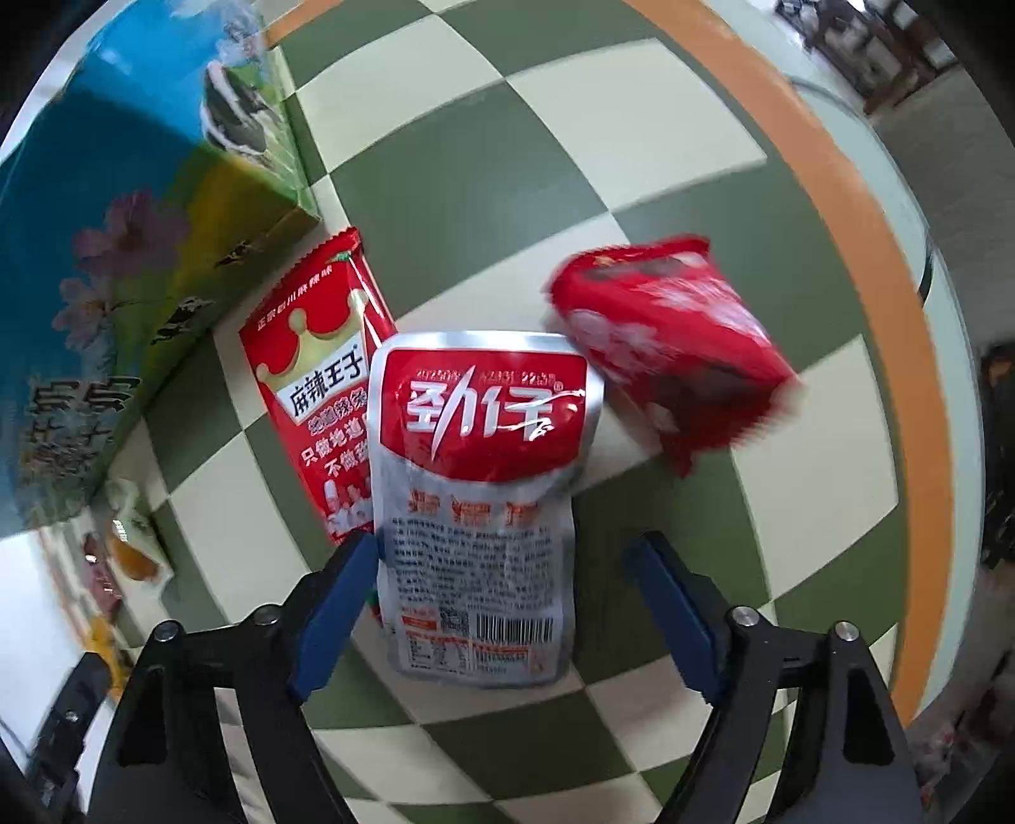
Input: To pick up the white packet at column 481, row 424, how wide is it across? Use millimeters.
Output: About 60 mm, judging by the image.
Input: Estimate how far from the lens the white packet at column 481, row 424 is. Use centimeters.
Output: Roughly 10.4 cm from the viewpoint.
